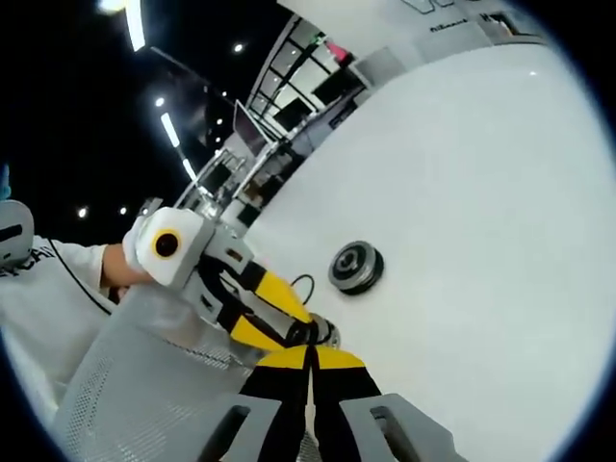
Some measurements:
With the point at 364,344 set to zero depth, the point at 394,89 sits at 426 mm.
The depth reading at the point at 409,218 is 158 mm.
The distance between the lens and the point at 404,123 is 283 mm.
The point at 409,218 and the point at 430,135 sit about 150 mm from each other.
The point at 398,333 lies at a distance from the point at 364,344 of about 25 mm.
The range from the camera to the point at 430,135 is 205 mm.
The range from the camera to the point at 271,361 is 78 mm.
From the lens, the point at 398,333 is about 106 mm away.
